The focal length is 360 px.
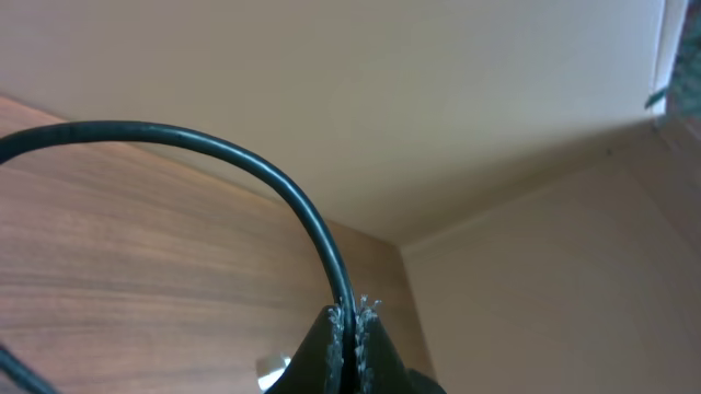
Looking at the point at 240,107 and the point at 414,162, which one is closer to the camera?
the point at 240,107

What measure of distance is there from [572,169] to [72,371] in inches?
41.24

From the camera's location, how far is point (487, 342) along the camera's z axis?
0.92m

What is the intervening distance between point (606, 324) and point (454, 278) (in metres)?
0.37

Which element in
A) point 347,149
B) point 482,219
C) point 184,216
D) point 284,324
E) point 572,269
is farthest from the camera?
point 482,219

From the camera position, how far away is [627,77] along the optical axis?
64.9cm

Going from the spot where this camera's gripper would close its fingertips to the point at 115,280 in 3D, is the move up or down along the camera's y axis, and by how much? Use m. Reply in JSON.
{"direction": "down", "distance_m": 0.069}

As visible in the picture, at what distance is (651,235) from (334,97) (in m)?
0.77

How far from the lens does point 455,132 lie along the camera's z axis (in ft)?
2.26

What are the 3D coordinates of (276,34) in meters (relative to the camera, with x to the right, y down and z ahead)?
(-0.093, -0.204, 0.440)

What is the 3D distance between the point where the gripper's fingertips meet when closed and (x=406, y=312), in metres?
0.96

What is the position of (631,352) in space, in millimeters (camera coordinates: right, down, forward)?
(597, 330, 749)

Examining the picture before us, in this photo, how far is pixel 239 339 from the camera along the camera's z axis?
21.26 inches

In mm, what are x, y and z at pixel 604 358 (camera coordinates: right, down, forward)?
(556, 353, 773)

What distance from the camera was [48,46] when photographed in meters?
0.40

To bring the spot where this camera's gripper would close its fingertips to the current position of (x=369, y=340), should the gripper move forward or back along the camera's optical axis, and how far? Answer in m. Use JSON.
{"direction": "back", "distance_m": 0.023}

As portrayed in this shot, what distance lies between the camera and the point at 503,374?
878mm

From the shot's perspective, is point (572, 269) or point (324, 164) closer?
point (324, 164)

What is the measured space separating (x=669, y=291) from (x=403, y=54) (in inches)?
29.79

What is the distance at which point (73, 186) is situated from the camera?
45.0 centimetres

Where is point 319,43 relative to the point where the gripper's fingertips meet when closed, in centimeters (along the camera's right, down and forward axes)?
(-4.1, -23.6, 36.7)

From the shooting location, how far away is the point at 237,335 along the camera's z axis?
540 mm

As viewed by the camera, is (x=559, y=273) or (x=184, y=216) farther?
(x=559, y=273)

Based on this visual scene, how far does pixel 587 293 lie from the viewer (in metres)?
0.82

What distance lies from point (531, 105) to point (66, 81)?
731mm

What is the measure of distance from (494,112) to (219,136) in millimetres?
489

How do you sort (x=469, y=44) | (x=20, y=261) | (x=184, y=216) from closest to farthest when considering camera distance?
1. (x=20, y=261)
2. (x=469, y=44)
3. (x=184, y=216)
